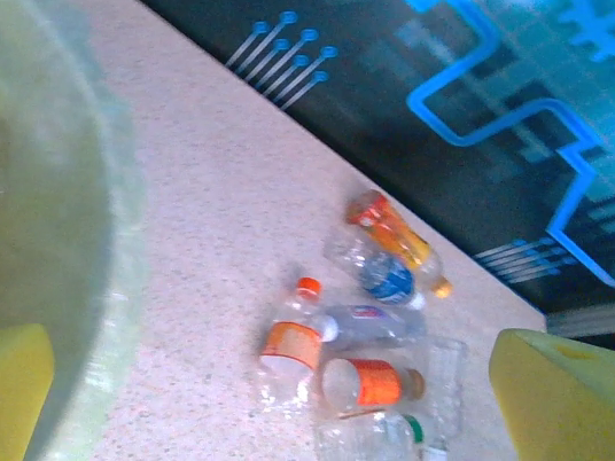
Distance between end-effector fingertips and the bin near (68, 255)? Around 110 mm
